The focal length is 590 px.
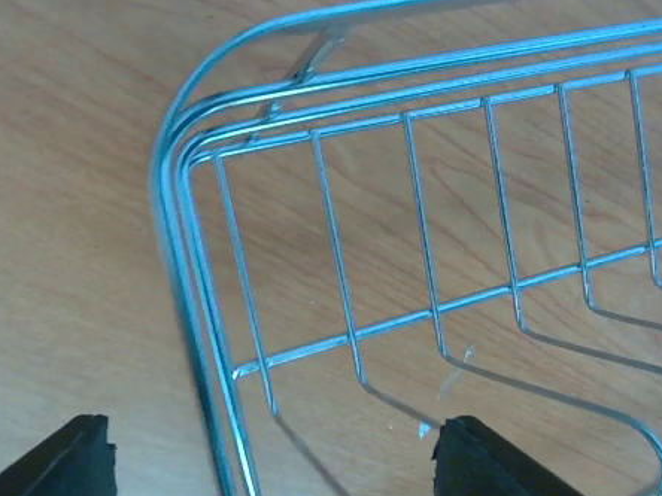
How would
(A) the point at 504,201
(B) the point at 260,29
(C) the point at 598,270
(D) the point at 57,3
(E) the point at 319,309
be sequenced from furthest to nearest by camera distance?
(C) the point at 598,270
(A) the point at 504,201
(E) the point at 319,309
(B) the point at 260,29
(D) the point at 57,3

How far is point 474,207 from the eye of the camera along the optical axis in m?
0.23

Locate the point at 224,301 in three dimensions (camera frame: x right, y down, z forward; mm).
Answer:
(-36, 18, 194)

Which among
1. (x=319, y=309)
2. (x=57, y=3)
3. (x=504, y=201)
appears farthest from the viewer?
(x=504, y=201)

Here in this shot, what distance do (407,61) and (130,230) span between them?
111mm

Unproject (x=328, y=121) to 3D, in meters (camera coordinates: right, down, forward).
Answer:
(-0.001, -0.043, 0.198)

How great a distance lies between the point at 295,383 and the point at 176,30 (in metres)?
0.12

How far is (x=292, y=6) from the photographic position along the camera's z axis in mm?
188

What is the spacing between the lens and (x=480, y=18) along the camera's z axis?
21.5 centimetres

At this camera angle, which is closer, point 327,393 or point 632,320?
point 327,393

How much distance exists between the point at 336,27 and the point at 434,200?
71 millimetres

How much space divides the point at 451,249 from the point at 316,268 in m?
0.05

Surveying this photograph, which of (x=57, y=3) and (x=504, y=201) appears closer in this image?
(x=57, y=3)

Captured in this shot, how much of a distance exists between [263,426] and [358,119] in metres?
0.11

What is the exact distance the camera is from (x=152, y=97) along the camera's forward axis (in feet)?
0.58

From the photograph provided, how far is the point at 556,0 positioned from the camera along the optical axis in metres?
0.23

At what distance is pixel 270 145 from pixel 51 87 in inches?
2.73

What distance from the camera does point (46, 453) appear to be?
0.241ft

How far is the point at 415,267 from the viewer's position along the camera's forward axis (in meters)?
0.22

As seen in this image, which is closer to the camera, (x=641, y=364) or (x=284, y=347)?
(x=284, y=347)

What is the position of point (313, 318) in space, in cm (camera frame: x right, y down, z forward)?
(-0.6, 2.5, 20.7)

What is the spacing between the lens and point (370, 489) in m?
0.23

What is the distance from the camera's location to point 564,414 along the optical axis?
0.26 m
